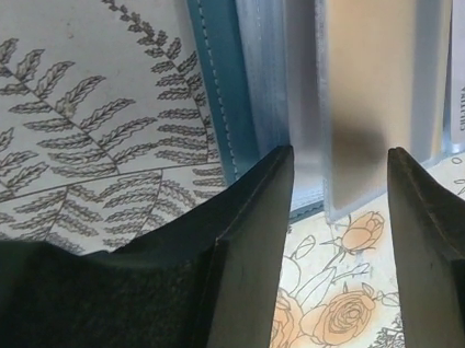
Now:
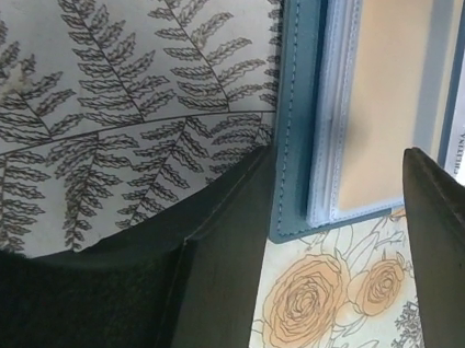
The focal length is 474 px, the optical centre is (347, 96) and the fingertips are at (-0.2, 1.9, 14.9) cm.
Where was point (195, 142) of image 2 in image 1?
[83, 208]
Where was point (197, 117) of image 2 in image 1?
[81, 184]
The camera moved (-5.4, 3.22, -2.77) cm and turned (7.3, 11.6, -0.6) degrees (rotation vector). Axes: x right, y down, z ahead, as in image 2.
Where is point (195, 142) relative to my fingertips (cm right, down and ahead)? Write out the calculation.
Same point in image 1: (83, 208)
Lens distortion: small
With the camera's turn undone = (83, 208) rotated by (-7.3, -11.6, 0.6) degrees = (-79, 294)
Shift in x = -79 − 195 = -274 px
Pixels from centre = -79 − 347 = -426 px
Depth = (focal length × move right − pixels from centre × move ahead) ÷ shift = (474 × (-5.4) − (-426) × (-2.77)) ÷ (-274) = (-2559.6 − 1180.02) ÷ (-274) = -3739.62 ÷ (-274) = 13.6 cm
Right of the camera = (x − centre x) × depth ÷ focal length = (195 − 347) × 13.6 ÷ 474 = -4.4 cm
Down from the camera = (y − centre y) × depth ÷ focal length = (142 − 96) × 13.6 ÷ 474 = 1.3 cm
From the fingertips = (right, down, depth) − fingertips = (-4.4, 1.3, 13.6) − (-0.2, 1.9, 14.9) = (-4.2, -0.6, -1.3) cm
Would the fingertips close on that exact spot? maybe
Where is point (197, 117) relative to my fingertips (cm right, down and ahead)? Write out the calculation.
Same point in image 1: (81, 184)
Lens distortion: small
With the camera's turn undone = (81, 184) rotated by (-7.3, -11.6, 0.6) degrees = (-79, 264)
Shift in x = -79 − 197 = -276 px
Pixels from centre = -79 − 347 = -426 px
Depth = (focal length × move right − pixels from centre × move ahead) ÷ shift = (474 × (-5.4) − (-426) × (-2.77)) ÷ (-276) = (-2559.6 − 1180.02) ÷ (-276) = -3739.62 ÷ (-276) = 13.5 cm
Right of the camera = (x − centre x) × depth ÷ focal length = (197 − 347) × 13.5 ÷ 474 = -4.3 cm
Down from the camera = (y − centre y) × depth ÷ focal length = (117 − 96) × 13.5 ÷ 474 = 0.6 cm
From the fingertips = (right, down, depth) − fingertips = (-4.3, 0.6, 13.5) − (-0.2, 1.9, 14.9) = (-4.1, -1.3, -1.4) cm
Would the fingertips close on that exact spot? no
